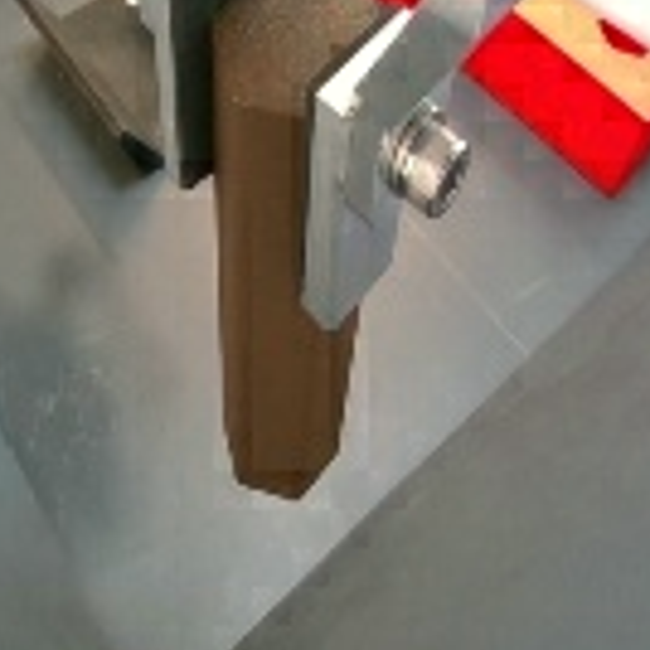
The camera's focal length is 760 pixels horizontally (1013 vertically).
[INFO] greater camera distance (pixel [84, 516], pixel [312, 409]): Pixel [84, 516]
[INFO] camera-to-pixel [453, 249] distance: 46 centimeters
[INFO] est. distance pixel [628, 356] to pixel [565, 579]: 13 centimeters
